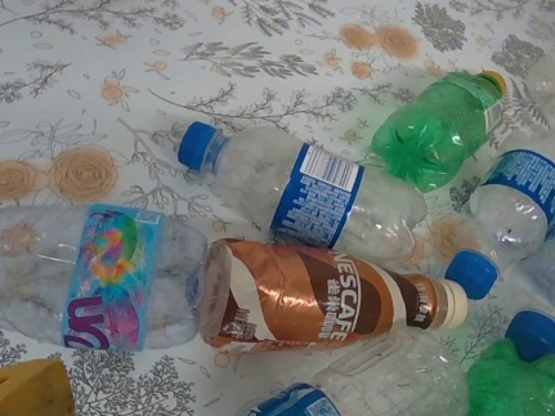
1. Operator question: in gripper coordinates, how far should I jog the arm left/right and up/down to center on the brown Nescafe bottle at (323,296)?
0.6 centimeters to the right; 9.0 centimeters down
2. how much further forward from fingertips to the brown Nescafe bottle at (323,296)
14.6 centimeters
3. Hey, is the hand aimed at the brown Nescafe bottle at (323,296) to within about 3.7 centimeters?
no
